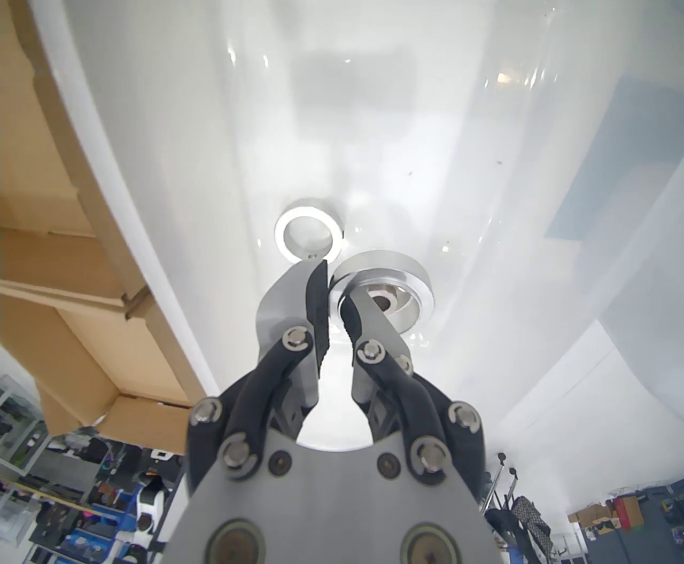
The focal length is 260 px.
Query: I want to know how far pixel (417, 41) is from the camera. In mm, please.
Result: Maybe 123 millimeters.
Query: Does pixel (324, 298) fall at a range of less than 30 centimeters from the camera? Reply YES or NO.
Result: YES
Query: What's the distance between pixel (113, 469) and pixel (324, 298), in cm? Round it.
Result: It's about 429 centimeters.
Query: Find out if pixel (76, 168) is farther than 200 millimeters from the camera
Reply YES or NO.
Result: NO
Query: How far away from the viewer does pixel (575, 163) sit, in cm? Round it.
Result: 15 centimeters, roughly.
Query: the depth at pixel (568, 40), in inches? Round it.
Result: 4 inches, roughly.
